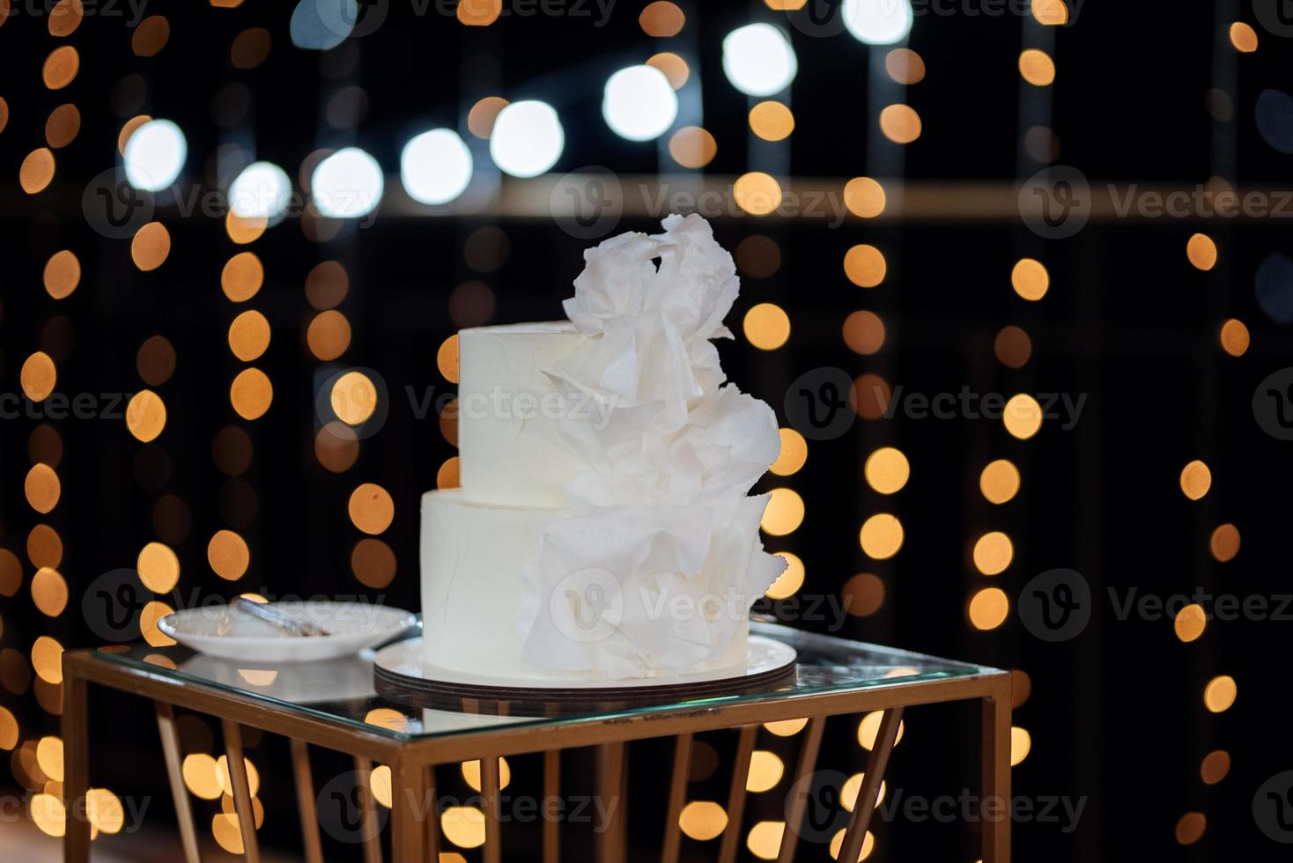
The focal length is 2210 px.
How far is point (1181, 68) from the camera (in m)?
2.263
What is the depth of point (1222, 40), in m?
2.240
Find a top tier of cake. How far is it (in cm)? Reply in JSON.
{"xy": [516, 415], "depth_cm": 162.0}
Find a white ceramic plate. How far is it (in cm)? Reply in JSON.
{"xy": [277, 642], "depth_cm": 167.5}
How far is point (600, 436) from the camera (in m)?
1.574
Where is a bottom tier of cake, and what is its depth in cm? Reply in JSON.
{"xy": [494, 589], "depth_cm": 159.1}
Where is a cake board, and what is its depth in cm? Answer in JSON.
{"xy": [571, 690], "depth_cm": 152.8}
